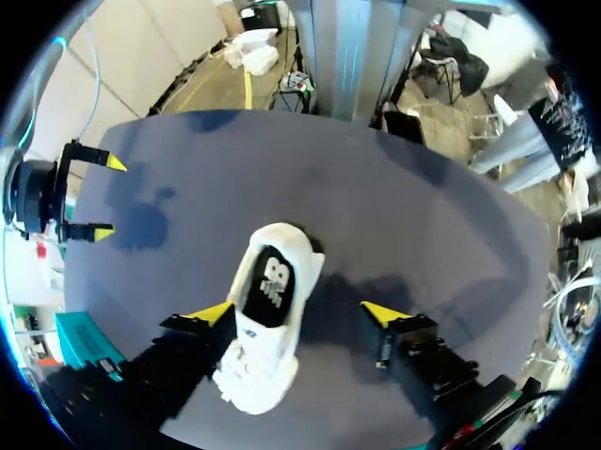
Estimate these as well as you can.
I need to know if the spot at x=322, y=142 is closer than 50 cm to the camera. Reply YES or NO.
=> YES
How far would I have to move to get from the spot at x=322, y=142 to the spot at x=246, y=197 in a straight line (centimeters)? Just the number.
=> 15.8
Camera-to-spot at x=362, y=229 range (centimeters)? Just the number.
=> 28.2
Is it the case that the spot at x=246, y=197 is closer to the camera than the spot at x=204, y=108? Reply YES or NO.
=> YES
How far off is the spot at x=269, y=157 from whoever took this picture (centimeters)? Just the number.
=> 31.7
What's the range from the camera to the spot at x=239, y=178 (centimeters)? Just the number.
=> 31.5
